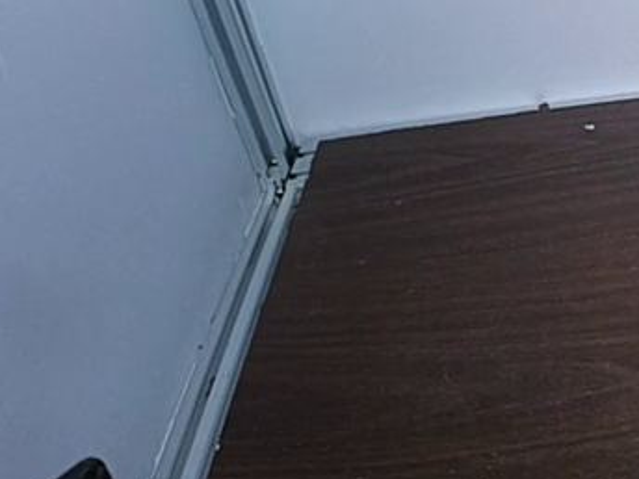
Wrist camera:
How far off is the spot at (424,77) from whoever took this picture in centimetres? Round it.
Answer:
~45 centimetres
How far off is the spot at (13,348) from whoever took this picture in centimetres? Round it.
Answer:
~23 centimetres
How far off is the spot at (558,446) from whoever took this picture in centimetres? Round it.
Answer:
~23 centimetres
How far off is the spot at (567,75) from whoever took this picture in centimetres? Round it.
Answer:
~43 centimetres
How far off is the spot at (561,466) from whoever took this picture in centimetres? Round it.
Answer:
~22 centimetres
